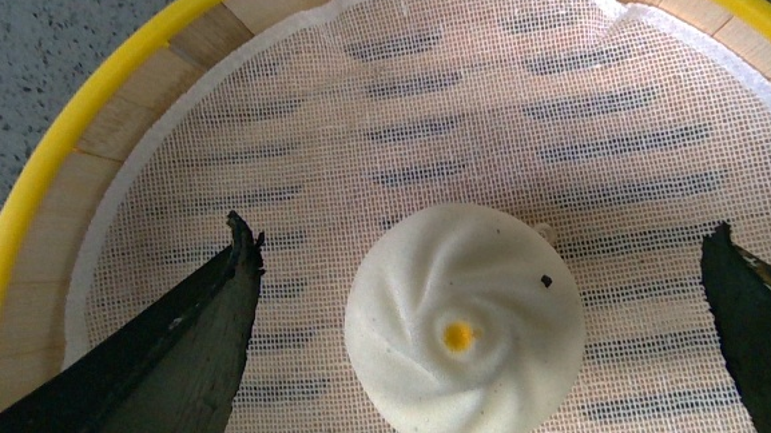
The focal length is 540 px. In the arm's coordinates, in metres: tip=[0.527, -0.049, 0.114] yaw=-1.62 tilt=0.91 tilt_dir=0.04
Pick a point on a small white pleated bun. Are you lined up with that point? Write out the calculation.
Small white pleated bun: pixel (460, 344)
Going straight down, the gripper lands at: (473, 268)
Gap right in the picture ~ -0.003 m
Gap up in the picture ~ -0.015 m
Picture right, in the arm's axes = (cos(yaw), sin(yaw)) = (cos(-1.62), sin(-1.62)) = (-0.049, -0.999)
Picture up, in the arm's axes = (-sin(yaw), cos(yaw)) = (0.999, -0.049)
Move = gap right * picture right + gap up * picture up = -0.003 * (-0.049, -0.999) + (-0.015) * (0.999, -0.049) = (-0.015, 0.004) m
New position = tip + move = (0.527, -0.049) + (-0.015, 0.004) = (0.512, -0.045) m
Length of the move = sqrt((-0.015)**2 + 0.004**2) = 0.016 m
Lined up (within 0.02 m)? 0.016 < 0.02, so yes
